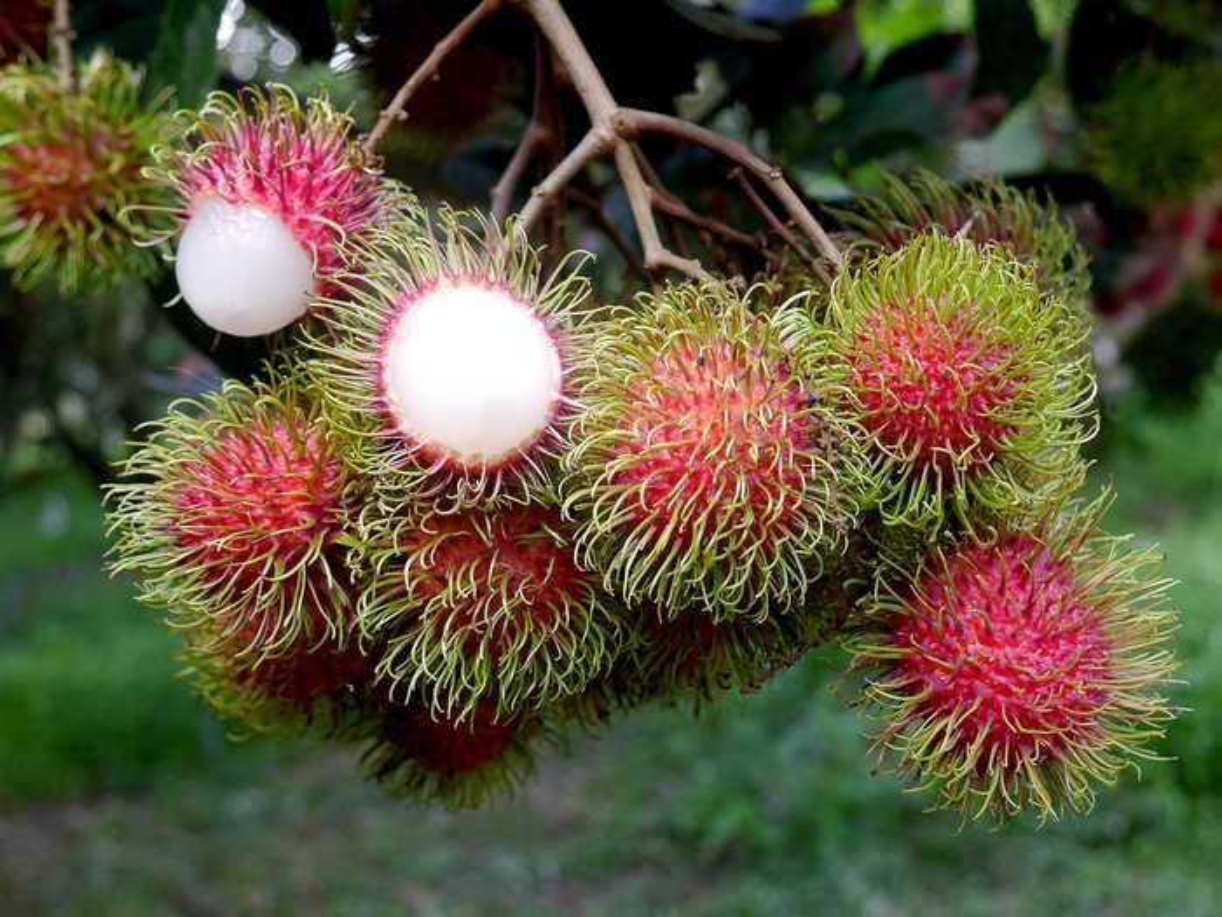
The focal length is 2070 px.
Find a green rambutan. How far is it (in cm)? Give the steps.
Pixel: (702, 458)
Endpoints: (653, 294), (755, 615)
Span in pixels = sqrt((755 - 653)^2 + (615 - 294)^2) = 337 px
Actual span: about 6.1 cm
Distance from the camera = focal length * actual span / span in pixels = 2070 * 6.1 / 337 = 37.5 cm
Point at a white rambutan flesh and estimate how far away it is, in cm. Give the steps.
Pixel: (472, 372)
Endpoints: (416, 299), (526, 448)
Span in pixels = sqrt((526 - 416)^2 + (448 - 299)^2) = 185 px
Actual span: about 3.4 cm
Distance from the camera = focal length * actual span / span in pixels = 2070 * 3.4 / 185 = 38.0 cm
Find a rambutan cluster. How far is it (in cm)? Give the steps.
Pixel: (625, 482)
Endpoints: (171, 413), (1158, 587)
Span in pixels = sqrt((1158 - 171)^2 + (587 - 413)^2) = 1002 px
Actual span: about 18.9 cm
Distance from the camera = focal length * actual span / span in pixels = 2070 * 18.9 / 1002 = 39.0 cm
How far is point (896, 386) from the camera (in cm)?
38.2
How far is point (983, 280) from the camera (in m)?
0.387
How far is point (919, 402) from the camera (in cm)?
37.9
